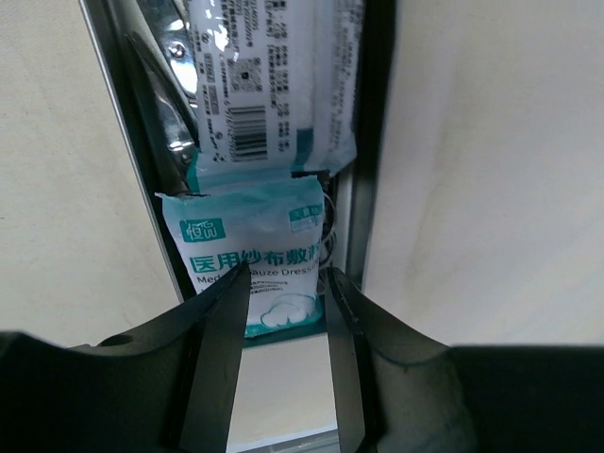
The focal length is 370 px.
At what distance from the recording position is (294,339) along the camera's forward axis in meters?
0.195

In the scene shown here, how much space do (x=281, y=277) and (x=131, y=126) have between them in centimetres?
8.3

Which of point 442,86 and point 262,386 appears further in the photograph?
point 262,386

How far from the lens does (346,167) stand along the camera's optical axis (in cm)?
16.4

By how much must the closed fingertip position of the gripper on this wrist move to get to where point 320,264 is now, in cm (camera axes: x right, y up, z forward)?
(1.5, 0.1, 2.8)

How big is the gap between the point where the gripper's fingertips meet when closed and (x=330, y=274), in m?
0.024

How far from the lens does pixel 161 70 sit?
5.06 inches

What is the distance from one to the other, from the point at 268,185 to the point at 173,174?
0.045 m

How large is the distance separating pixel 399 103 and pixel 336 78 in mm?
55

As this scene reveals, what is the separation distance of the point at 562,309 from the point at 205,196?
30.9cm

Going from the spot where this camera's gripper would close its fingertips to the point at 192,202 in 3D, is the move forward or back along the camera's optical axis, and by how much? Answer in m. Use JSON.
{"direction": "back", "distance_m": 0.019}

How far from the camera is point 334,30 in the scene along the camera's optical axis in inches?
4.10

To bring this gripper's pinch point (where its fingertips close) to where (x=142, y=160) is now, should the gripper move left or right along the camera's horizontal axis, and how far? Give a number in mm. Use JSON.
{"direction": "left", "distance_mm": 54}

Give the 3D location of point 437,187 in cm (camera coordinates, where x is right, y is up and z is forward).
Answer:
(7.0, 2.1, 19.0)

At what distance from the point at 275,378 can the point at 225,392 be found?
0.579ft

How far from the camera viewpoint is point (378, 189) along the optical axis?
0.182m

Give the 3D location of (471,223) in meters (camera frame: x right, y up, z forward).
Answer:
(0.098, 0.003, 0.212)

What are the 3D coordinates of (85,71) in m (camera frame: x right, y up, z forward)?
(-0.073, 0.054, 0.124)

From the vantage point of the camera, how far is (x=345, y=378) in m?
0.083

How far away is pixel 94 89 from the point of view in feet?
0.421

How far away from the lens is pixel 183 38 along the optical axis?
0.124 meters

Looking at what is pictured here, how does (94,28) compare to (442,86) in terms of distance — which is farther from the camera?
(442,86)

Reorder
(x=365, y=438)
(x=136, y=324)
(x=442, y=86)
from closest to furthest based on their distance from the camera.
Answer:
1. (x=365, y=438)
2. (x=442, y=86)
3. (x=136, y=324)

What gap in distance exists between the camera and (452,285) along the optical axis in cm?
24.5

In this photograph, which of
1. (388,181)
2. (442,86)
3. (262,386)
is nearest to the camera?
(442,86)

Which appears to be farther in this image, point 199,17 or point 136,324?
point 136,324

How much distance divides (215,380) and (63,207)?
108mm
